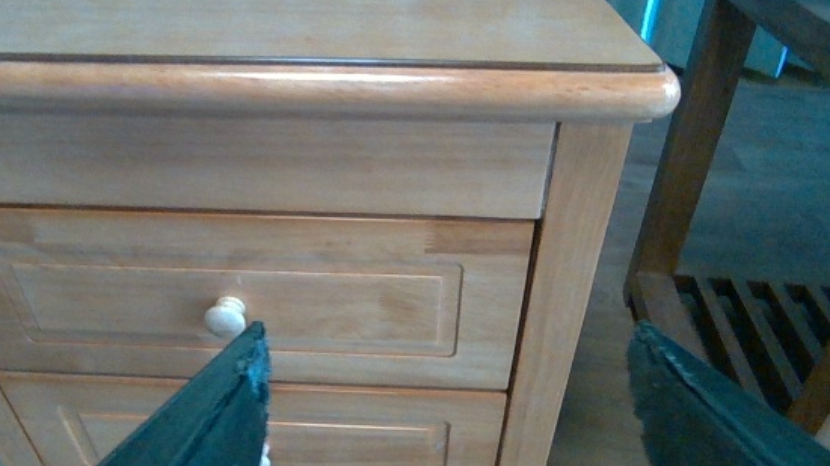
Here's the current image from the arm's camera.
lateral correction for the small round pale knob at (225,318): Left
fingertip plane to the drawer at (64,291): 23.0 centimetres
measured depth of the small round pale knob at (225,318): 37.1 centimetres
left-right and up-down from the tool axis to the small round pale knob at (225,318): Left: 11.0 centimetres; down: 17.9 centimetres
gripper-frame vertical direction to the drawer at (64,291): Down
